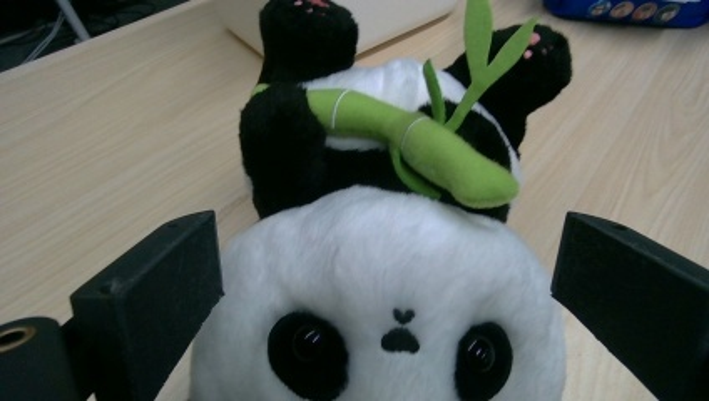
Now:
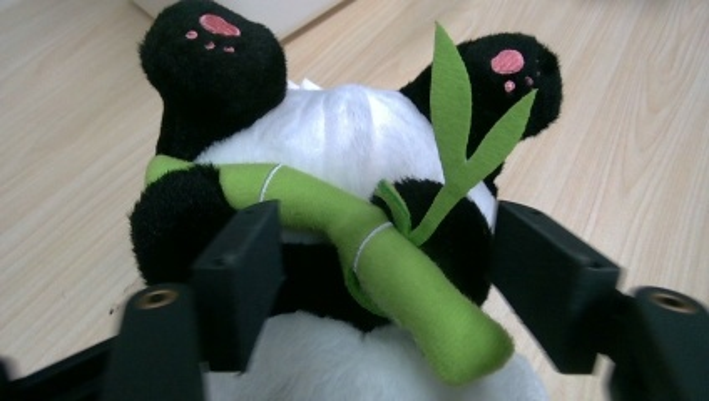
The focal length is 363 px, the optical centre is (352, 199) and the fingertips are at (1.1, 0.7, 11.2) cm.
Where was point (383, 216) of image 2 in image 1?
[425, 115]
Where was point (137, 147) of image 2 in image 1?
[219, 128]
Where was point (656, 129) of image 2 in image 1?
[679, 149]
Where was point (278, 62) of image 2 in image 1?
[353, 29]
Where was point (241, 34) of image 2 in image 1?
[331, 7]
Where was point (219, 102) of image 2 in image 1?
[310, 50]
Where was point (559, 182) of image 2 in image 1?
[582, 184]
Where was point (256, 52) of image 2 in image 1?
[340, 18]
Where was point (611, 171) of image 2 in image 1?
[633, 179]
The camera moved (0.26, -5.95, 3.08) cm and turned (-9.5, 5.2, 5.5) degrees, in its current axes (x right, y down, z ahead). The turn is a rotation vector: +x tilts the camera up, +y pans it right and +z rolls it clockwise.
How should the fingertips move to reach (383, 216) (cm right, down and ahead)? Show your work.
Same point in image 1: (425, 115)
Lens distortion: small
Corrected for the turn = (425, 115) rotated by (9.5, -5.2, -5.5) degrees = (383, 45)
Disparity in y = 45 - 216 = -171 px
Pixels from centre = 45 - 199 = -154 px
Depth = (focal length * move down - pixels from centre * move ahead) / disparity = (363 * (-5.95) - (-154) * 3.08) / (-171) = (-2159.85 - (-474.32)) / (-171) = -1685.53 / (-171) = 9.9 cm
Right of the camera = (x - centre x) * depth / focal length = (383 - 352) * 9.9 / 363 = 0.8 cm
Down from the camera = (y - centre y) * depth / focal length = (216 - 199) * 9.9 / 363 = 0.5 cm
Offset = (right, down, depth) - fingertips = (0.8, 0.5, 9.9) - (1.1, 0.7, 11.2) = (-0.3, -0.2, -1.3) cm
Would closing now pinch that exact spot? yes
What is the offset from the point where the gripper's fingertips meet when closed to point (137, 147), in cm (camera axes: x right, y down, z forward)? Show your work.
Same point in image 1: (219, 128)
Lens distortion: small
Corrected for the turn = (219, 128) rotated by (9.5, -5.2, -5.5) degrees = (163, 75)
Disparity in y = 75 - 147 = -72 px
Pixels from centre = 75 - 199 = -124 px
Depth = (focal length * move down - pixels from centre * move ahead) / disparity = (363 * (-5.95) - (-124) * 3.08) / (-72) = (-2159.85 - (-381.92)) / (-72) = -1777.93 / (-72) = 24.7 cm
Right of the camera ~ -14.8 cm
Down from the camera ~ -3.6 cm
Offset = (right, down, depth) - fingertips = (-14.8, -3.6, 24.7) - (1.1, 0.7, 11.2) = (-15.9, -4.3, 13.5) cm
Would closing now pinch that exact spot? no
